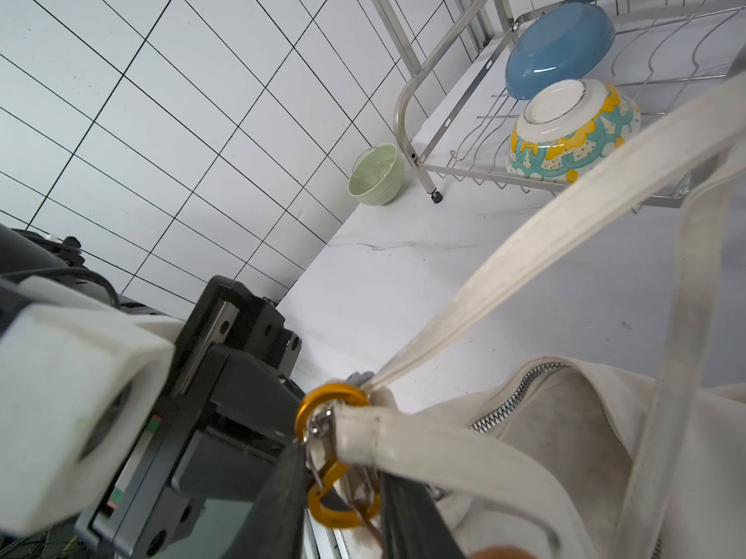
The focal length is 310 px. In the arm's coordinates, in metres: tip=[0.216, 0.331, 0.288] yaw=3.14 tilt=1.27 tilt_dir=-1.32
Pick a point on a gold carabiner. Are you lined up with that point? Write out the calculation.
Gold carabiner: pixel (334, 519)
Going straight down, the gripper lands at: (344, 457)
Error right in the image ≈ -0.011 m
Error up in the image ≈ -0.012 m
Image right, in the arm's axes = (cos(yaw), sin(yaw)) = (cos(3.14), sin(3.14)) = (-1.000, 0.002)
Image up, in the arm's axes = (-sin(yaw), cos(yaw)) = (-0.002, -1.000)
Move = error right * image right + error up * image up = -0.011 * (-1.000, 0.002) + (-0.012) * (-0.002, -1.000) = (0.011, 0.012) m
New position = tip + move = (0.216, 0.331) + (0.011, 0.012) = (0.227, 0.343) m
Distance to move = sqrt(0.011^2 + 0.012^2) = 0.016 m
Lined up (within 0.02 m)? 0.016 < 0.02, so yes
